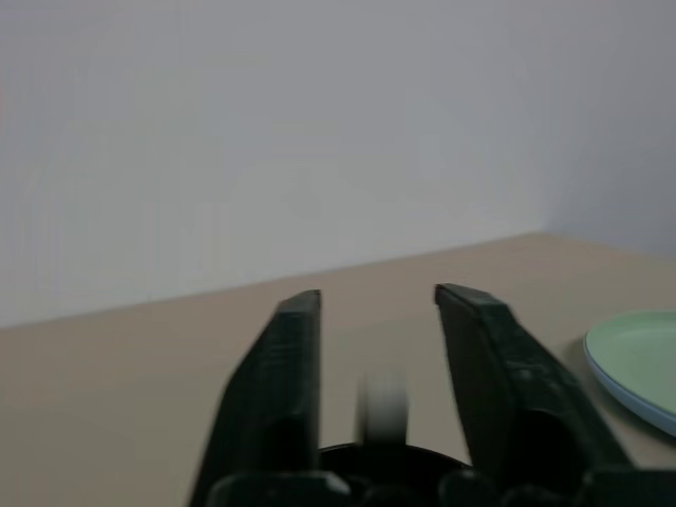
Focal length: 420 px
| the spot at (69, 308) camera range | 516 millimeters. |
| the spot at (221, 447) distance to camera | 69 millimeters. |
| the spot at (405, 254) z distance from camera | 699 millimeters. |
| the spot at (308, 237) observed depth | 614 millimeters. |
